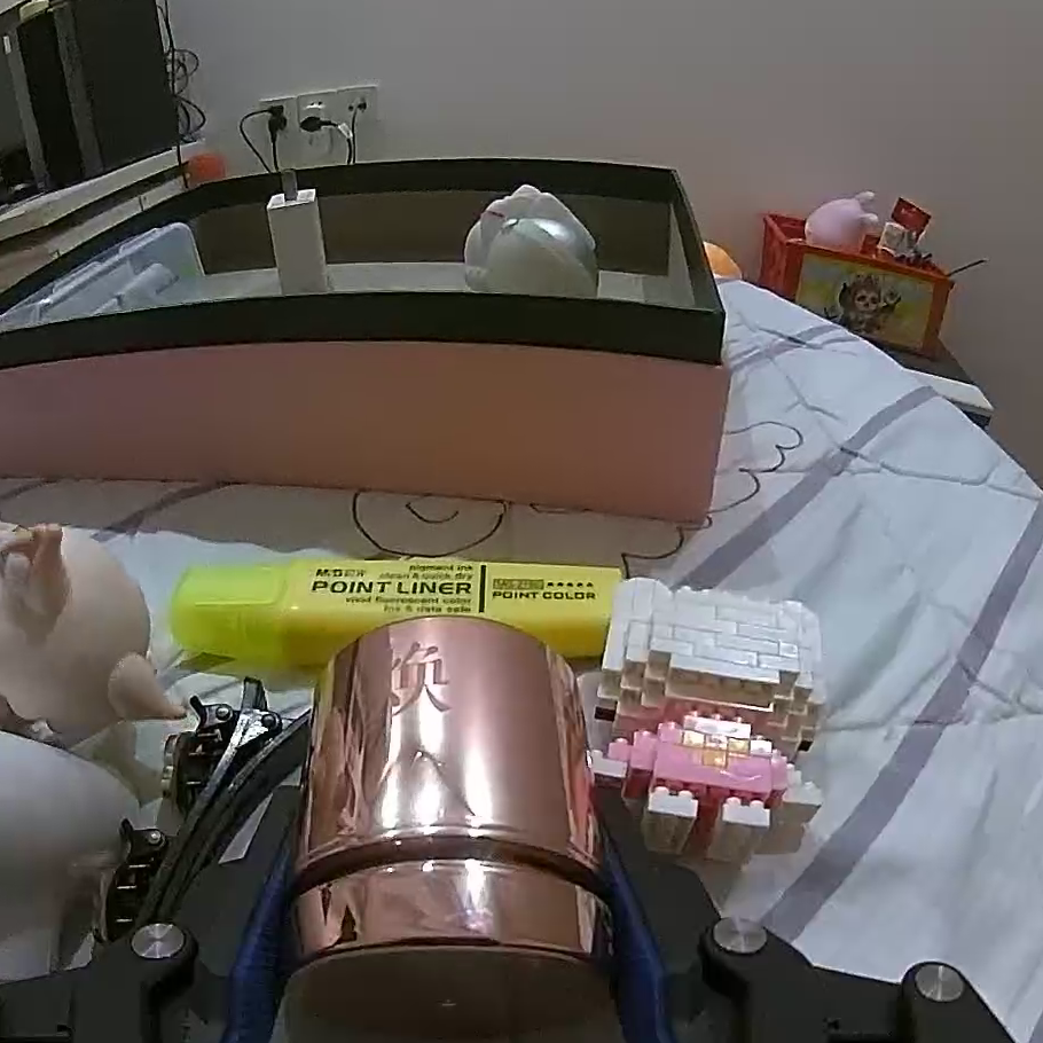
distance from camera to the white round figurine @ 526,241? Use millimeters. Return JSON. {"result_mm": 229}
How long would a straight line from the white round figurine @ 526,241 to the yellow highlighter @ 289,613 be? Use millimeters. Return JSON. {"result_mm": 174}
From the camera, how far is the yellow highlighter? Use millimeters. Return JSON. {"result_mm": 144}
